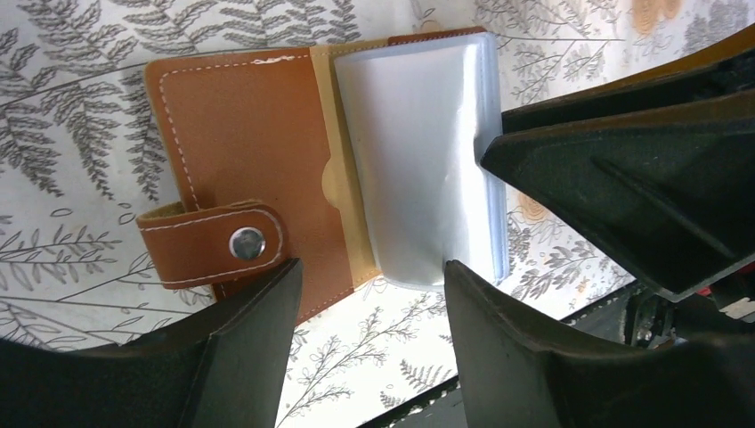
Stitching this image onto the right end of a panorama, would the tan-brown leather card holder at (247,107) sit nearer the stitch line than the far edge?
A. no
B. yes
B
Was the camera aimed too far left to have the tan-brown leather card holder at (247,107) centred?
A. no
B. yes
A
